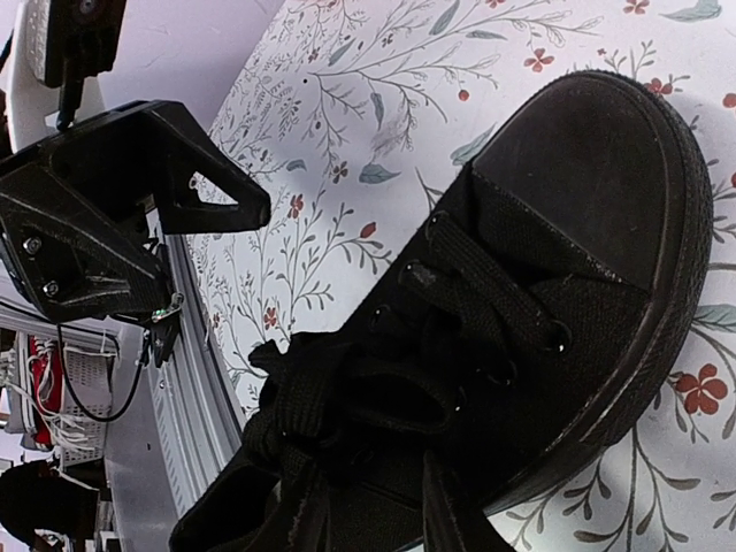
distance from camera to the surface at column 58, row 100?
approximately 120 millimetres

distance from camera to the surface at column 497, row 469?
approximately 92 millimetres

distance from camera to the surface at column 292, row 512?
approximately 68 millimetres

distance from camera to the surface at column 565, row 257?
approximately 83 millimetres

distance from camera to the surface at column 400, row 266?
approximately 123 millimetres

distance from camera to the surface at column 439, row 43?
approximately 198 millimetres

